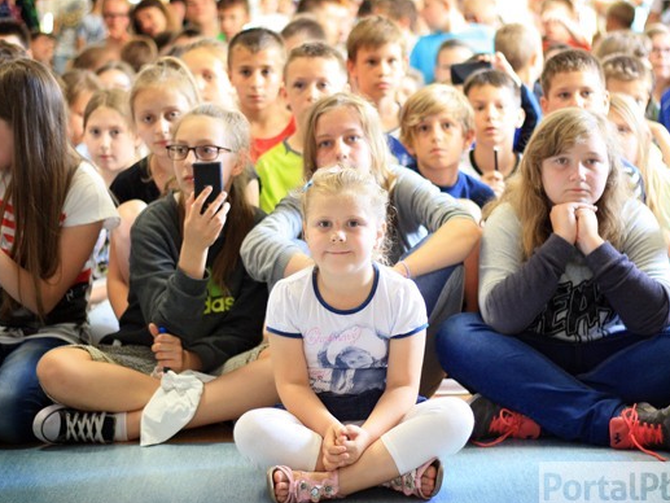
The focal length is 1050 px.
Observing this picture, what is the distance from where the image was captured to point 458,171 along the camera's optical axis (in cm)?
306

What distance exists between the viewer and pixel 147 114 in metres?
3.06

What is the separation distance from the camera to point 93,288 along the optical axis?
320 cm

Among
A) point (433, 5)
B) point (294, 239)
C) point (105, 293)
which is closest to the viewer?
point (294, 239)

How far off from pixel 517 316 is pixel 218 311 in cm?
71

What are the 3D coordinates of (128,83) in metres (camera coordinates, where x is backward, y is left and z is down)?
(-4.41, 0.86, -0.70)

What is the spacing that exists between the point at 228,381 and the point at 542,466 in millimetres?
726

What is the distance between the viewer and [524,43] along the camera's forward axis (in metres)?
4.27

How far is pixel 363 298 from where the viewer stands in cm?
205

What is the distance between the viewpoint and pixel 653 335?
2.26m

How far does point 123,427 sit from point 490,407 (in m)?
0.81

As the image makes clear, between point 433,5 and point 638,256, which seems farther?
point 433,5

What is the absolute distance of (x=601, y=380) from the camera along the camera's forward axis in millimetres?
2277

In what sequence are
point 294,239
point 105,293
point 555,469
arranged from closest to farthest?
point 555,469 → point 294,239 → point 105,293

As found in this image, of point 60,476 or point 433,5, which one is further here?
point 433,5

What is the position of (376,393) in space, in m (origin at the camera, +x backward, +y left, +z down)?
(-2.10, -0.08, 0.28)

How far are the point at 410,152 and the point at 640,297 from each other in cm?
111

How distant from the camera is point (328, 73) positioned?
324 centimetres

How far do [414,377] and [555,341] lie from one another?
45 cm

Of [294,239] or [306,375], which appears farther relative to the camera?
[294,239]

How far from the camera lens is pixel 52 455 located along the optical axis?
2257mm

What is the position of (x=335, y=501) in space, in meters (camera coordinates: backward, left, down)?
(-1.93, 0.00, 0.46)

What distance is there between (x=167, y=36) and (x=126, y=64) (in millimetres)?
1311
